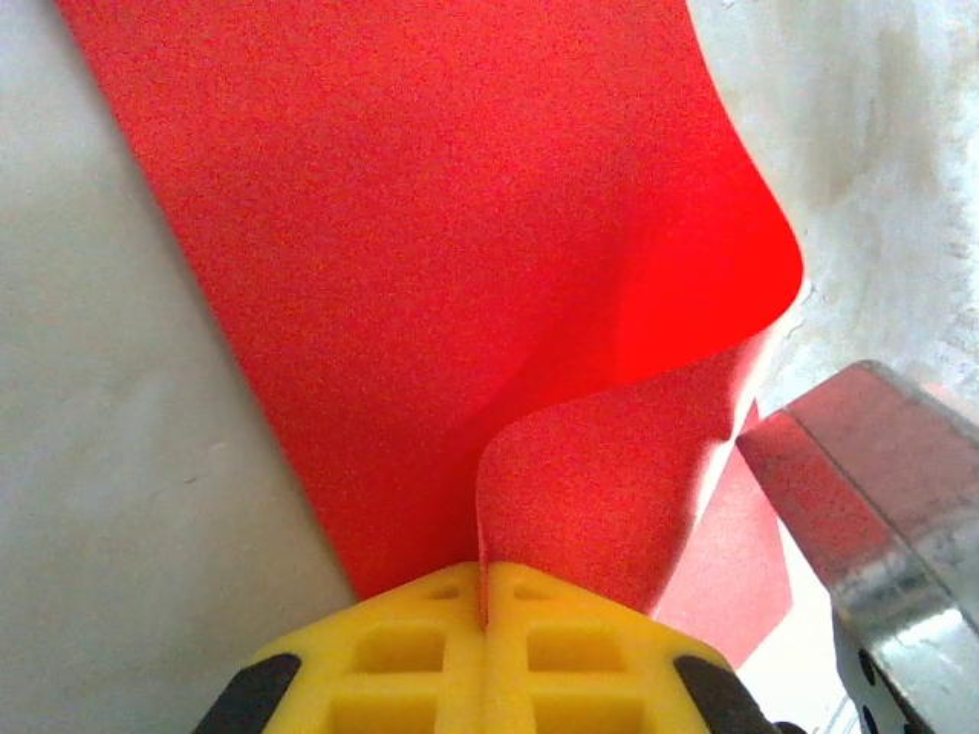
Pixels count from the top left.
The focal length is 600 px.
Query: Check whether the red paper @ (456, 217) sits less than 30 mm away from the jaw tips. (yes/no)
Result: no
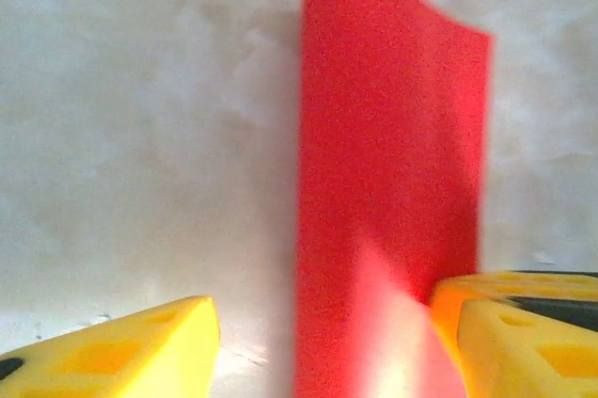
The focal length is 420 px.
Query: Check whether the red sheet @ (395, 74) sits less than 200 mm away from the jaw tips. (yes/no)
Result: yes
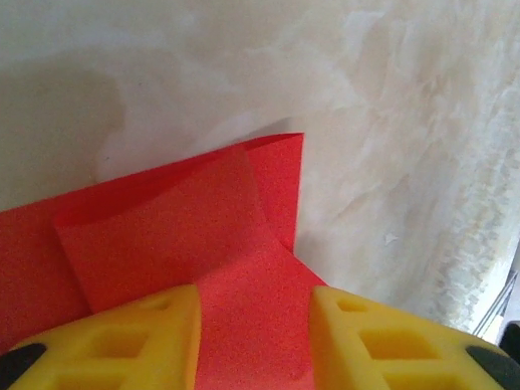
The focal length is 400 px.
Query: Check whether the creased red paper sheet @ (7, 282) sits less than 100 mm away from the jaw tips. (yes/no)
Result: yes
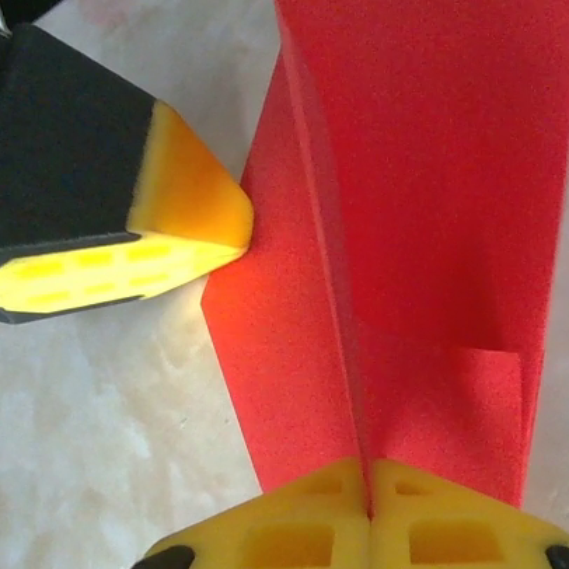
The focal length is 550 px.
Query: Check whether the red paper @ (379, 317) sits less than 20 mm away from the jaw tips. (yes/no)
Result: no
